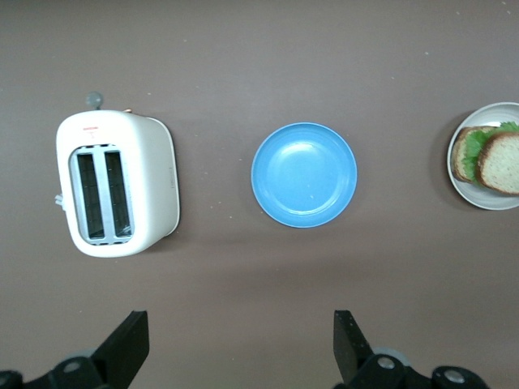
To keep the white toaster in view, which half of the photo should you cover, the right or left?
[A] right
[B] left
A
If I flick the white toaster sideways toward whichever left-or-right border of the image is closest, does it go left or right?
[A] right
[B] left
B
